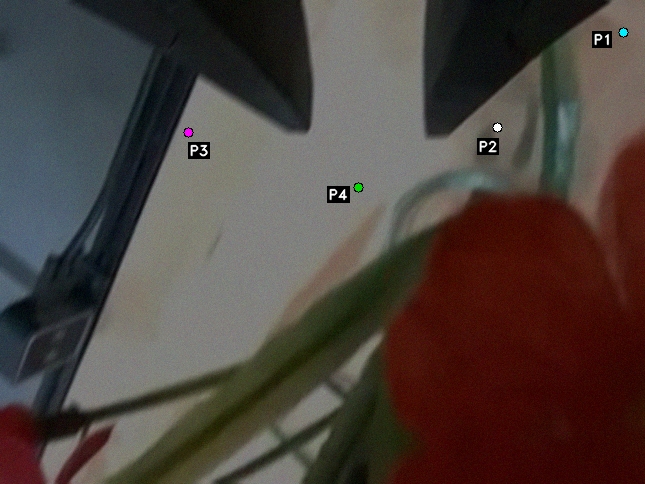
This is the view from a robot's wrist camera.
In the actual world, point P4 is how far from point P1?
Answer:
5.7 inches.
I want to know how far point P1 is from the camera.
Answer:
9.3 inches.
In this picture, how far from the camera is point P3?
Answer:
13.7 inches.
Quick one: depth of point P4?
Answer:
12.4 inches.
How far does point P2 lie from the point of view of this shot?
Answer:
10.8 inches.
